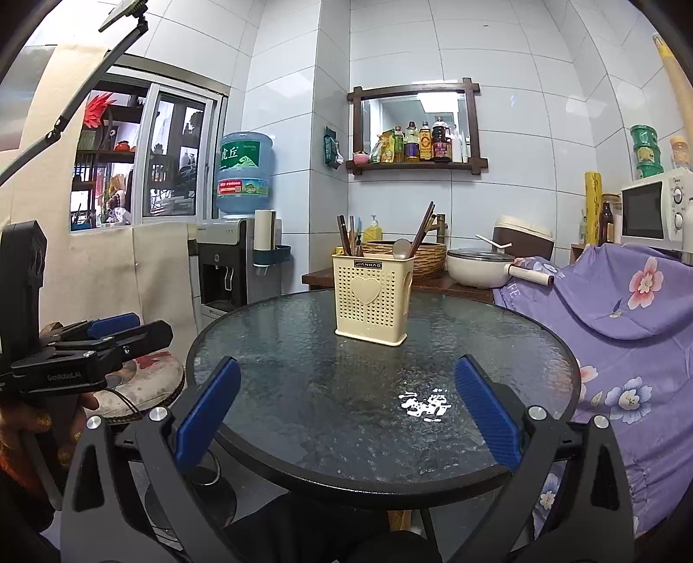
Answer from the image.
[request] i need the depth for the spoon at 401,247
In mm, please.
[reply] 483 millimeters.
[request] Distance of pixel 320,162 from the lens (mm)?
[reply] 1221 millimeters.
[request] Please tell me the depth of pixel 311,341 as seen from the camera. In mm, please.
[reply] 491 millimeters.
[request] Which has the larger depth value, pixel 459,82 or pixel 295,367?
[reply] Pixel 459,82.
